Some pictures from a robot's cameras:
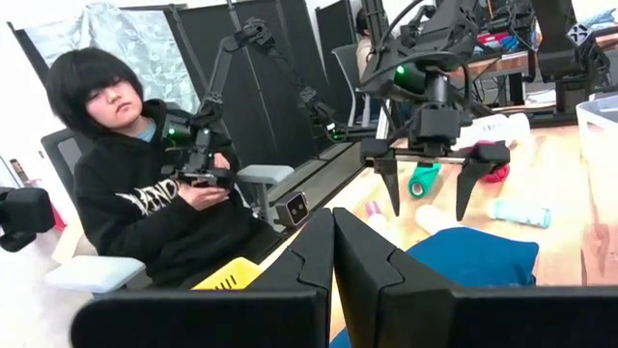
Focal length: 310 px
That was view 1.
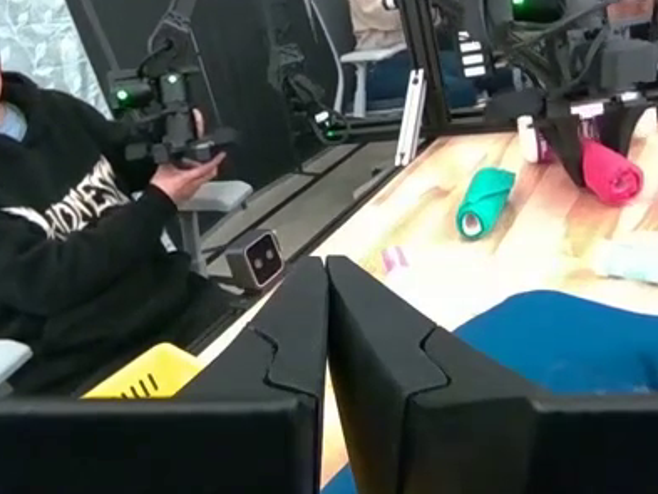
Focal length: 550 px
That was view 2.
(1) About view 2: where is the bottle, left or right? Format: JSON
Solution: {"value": "right"}
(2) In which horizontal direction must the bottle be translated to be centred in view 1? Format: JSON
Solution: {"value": "left"}
